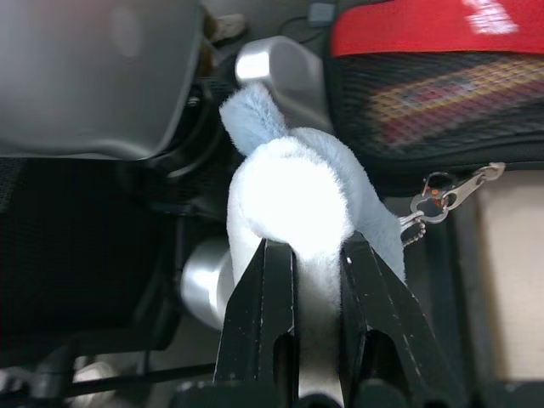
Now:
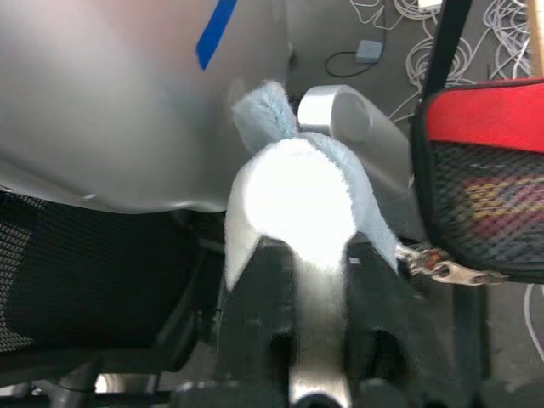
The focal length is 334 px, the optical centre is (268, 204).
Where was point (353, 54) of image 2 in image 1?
[306, 19]
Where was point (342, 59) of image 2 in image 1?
[296, 25]
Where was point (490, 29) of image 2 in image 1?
out of view
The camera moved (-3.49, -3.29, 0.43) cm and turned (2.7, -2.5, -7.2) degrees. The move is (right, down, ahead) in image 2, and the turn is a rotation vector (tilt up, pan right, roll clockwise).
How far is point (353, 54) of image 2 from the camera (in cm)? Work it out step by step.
In image 1: (306, 19)
Lens distortion: small
Without the rotation = (306, 19) rotated by (-2.7, 2.5, 7.2) degrees = (341, 45)
Shift in x = 341 - 353 = -12 px
Pixels from centre = 341 - 268 = 73 px
Depth = (focal length * move right - pixels from centre * move ahead) / shift = (334 * (-3.49) - 73 * 0.43) / (-12) = (-1165.66 - 31.39) / (-12) = -1197.05 / (-12) = 99.8 cm
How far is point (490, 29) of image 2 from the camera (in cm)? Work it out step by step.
In image 1: out of view, so can't triangulate
Estimated depth: about 91.6 cm
